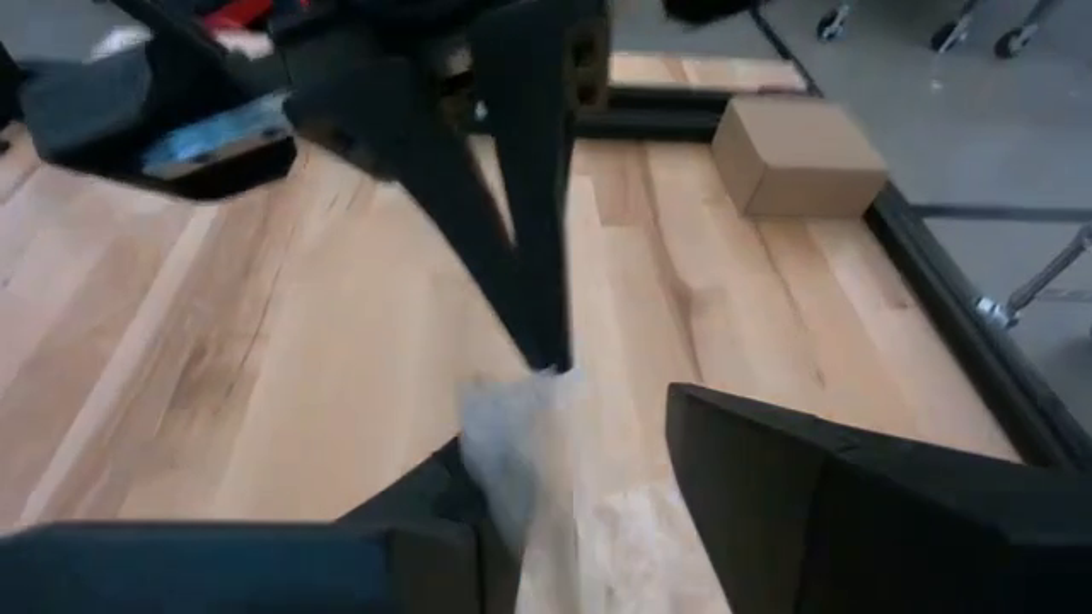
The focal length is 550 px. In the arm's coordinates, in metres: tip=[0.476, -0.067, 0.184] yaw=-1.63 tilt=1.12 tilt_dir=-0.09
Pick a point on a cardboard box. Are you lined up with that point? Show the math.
Cardboard box: at (802, 167)
Going straight down, the gripper lands: below the picture
Gap right in the picture ≈ 0.194 m
Gap up in the picture ≈ 0.312 m
Picture right, in the arm's axes = (cos(yaw), sin(yaw)) = (cos(-1.63), sin(-1.63)) = (-0.059, -0.998)
Picture up, in the arm's axes = (-sin(yaw), cos(yaw)) = (0.998, -0.059)
Move = gap right · picture right + gap up · picture up = 0.194 · (-0.059, -0.998) + 0.312 · (0.998, -0.059) = (0.300, -0.212) m
Goal = tip + move = (0.476, -0.067) + (0.300, -0.212) = (0.776, -0.279) m
Distance to move = √(0.300² + (-0.212)²) = 0.367 m
Lined up (within 0.02 m)? 0.367 ≥ 0.02, so no
